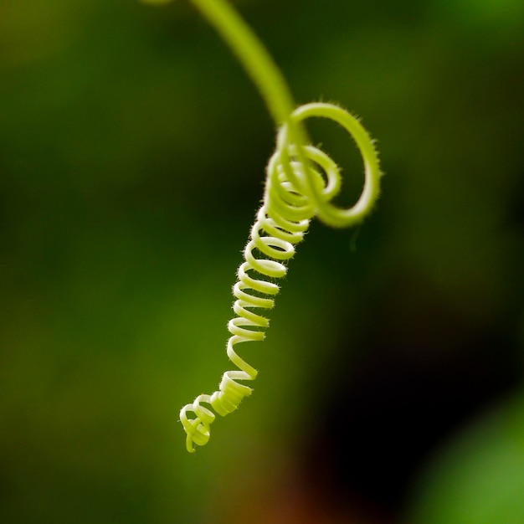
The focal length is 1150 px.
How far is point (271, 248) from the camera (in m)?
0.12
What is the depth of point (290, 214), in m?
0.11
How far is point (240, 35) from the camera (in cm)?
9.0
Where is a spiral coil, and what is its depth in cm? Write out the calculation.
Pixel: (275, 246)
Edges: (190, 452), (343, 110)
Size in pixels = sqrt((343 - 190)^2 + (452 - 110)^2) = 375 px
Real size ≈ 3.7 cm
Distance = focal length * real size / size in pixels = 1150 * 3.7 / 375 = 11.3 cm
